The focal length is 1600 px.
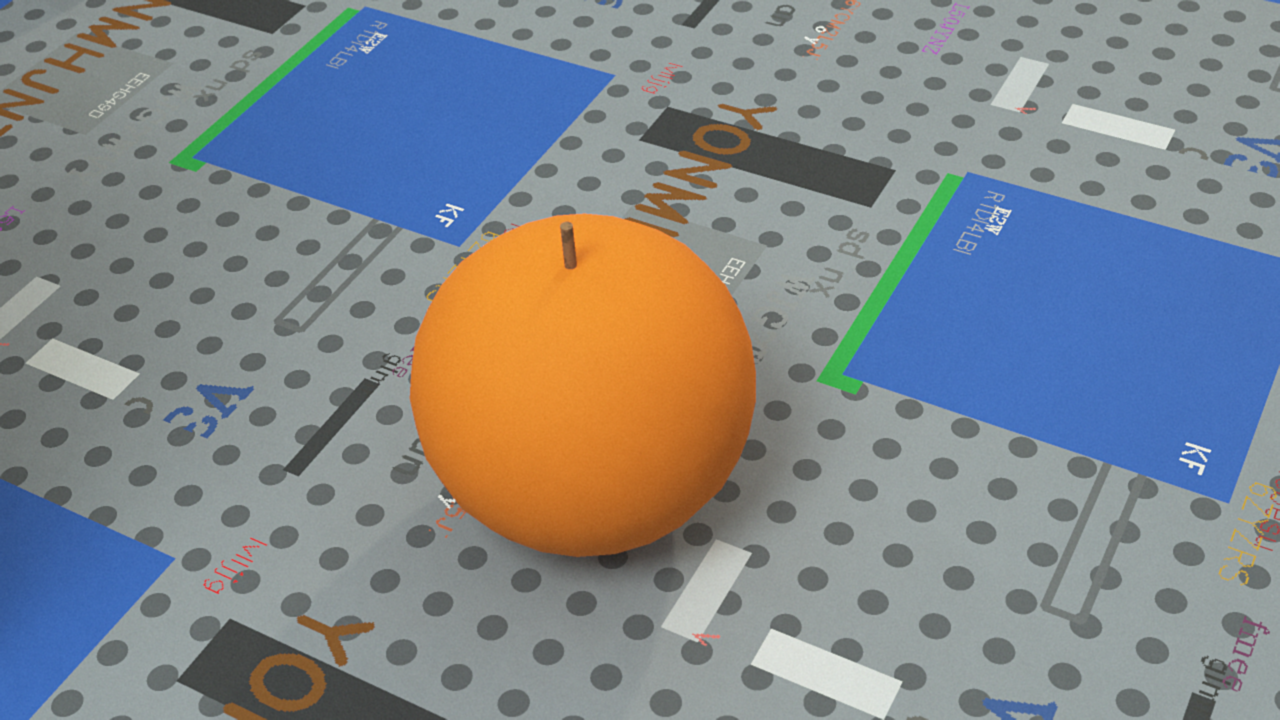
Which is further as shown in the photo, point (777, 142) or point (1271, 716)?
point (777, 142)

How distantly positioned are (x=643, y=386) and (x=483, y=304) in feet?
0.118

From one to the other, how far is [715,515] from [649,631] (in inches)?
1.33

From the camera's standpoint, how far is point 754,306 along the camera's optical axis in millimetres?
400

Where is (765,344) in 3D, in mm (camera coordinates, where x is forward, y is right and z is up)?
(390, 31, 4)

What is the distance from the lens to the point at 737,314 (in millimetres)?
328

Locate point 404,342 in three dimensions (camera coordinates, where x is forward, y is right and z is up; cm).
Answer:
(39.7, -5.8, 0.4)

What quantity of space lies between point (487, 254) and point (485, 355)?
0.027 m

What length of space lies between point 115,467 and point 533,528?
0.380 feet

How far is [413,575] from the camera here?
34.5cm

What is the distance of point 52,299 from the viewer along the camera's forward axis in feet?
1.361

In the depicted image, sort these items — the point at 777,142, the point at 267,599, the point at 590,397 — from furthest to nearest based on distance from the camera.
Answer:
the point at 777,142
the point at 267,599
the point at 590,397

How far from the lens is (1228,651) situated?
1.054 ft

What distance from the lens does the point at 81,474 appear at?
1.217 ft

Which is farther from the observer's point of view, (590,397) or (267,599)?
(267,599)

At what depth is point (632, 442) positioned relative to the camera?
304 mm

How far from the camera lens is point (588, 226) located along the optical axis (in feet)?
1.064

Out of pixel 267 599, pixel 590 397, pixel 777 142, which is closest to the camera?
pixel 590 397

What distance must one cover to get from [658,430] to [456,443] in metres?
0.040

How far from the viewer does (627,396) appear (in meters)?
0.302

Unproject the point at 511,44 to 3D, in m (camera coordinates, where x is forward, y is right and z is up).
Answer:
(0.487, -0.039, 0.096)

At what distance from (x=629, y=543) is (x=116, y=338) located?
0.519ft

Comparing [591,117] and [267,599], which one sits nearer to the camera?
[267,599]
